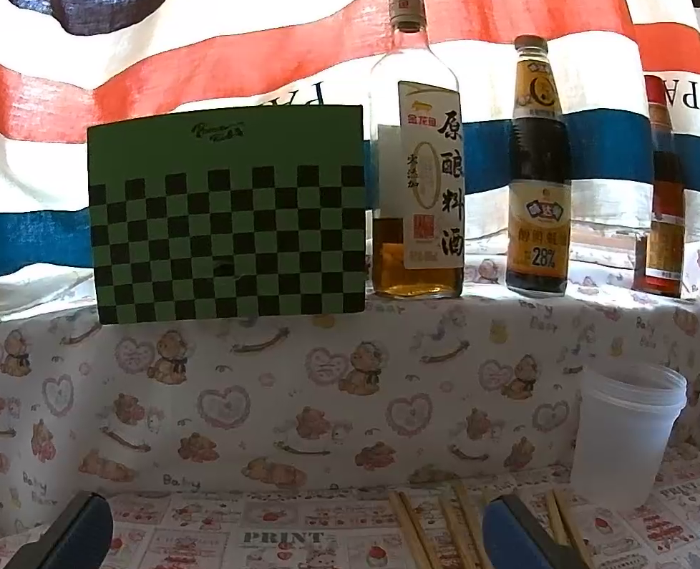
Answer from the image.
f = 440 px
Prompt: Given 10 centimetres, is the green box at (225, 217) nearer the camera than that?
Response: nope

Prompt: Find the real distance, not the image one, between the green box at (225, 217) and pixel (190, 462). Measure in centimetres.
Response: 17.6 centimetres

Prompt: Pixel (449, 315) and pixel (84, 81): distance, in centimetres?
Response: 36.1 centimetres

